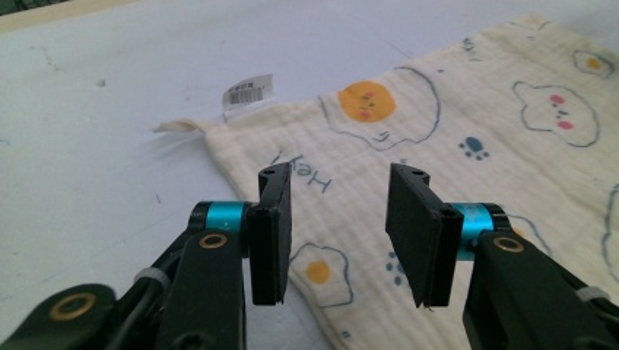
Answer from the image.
sensor-to-point at (472,139) distance ... 18.4 centimetres
sensor-to-point at (311,220) distance ... 14.8 centimetres
sensor-to-point at (232,76) distance ... 20.8 centimetres
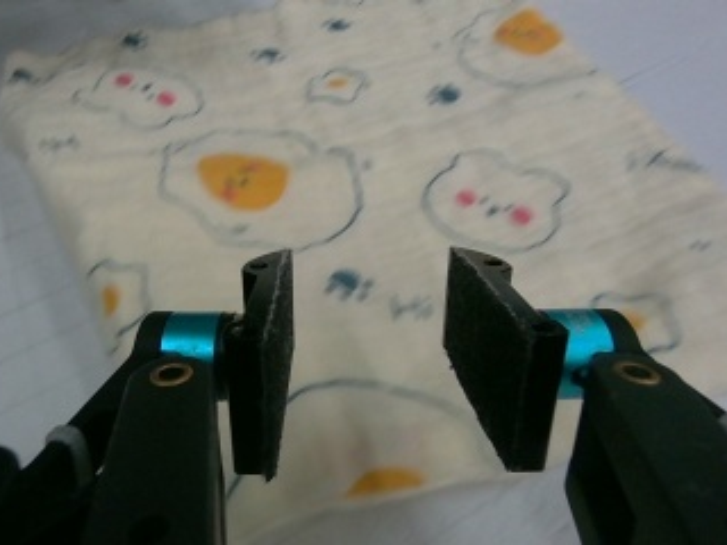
sensor-to-point at (564,239) distance ... 19.1 centimetres
sensor-to-point at (423,260) distance ... 18.5 centimetres
sensor-to-point at (98,439) distance ... 6.5 centimetres
